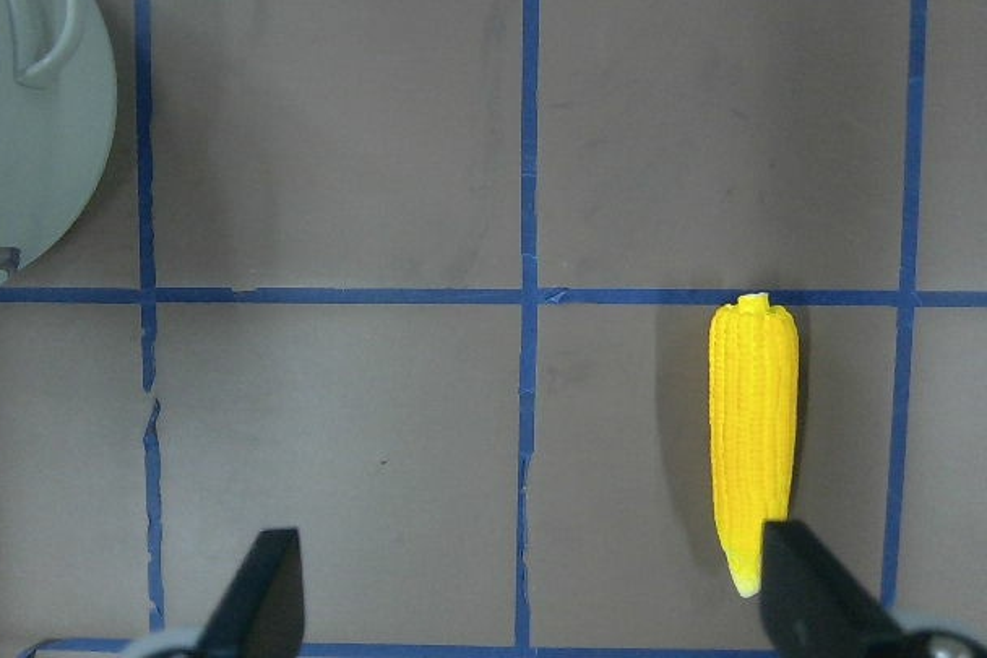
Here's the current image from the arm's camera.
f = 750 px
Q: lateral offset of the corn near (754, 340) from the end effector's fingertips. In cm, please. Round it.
From here, 15 cm right.
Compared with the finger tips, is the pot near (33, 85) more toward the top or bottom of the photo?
The pot near (33, 85) is closer to the top edge than the finger tips.
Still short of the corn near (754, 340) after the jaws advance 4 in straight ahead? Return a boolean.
true
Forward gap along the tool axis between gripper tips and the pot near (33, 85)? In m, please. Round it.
0.21 m or so.
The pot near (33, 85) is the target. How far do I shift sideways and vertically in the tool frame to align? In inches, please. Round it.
Move 9 in left and 5 in up.
